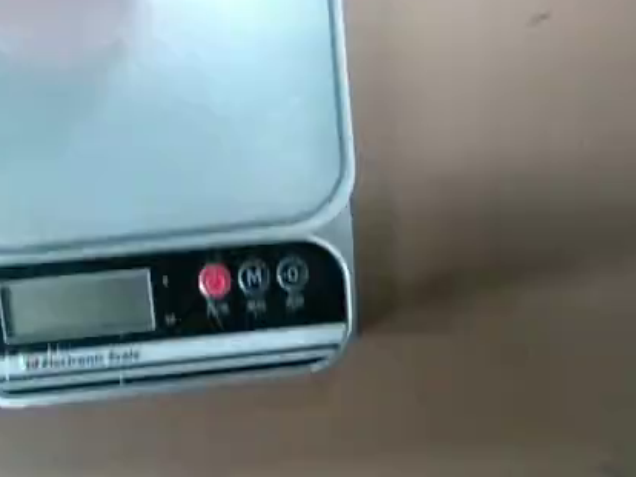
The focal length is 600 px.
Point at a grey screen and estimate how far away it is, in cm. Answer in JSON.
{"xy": [79, 305], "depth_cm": 21.7}
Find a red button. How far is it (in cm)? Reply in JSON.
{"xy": [214, 280], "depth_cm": 22.1}
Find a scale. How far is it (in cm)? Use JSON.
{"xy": [140, 134], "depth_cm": 19.6}
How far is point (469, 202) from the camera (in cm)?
24.9
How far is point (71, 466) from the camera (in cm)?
24.4
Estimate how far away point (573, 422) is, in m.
0.268
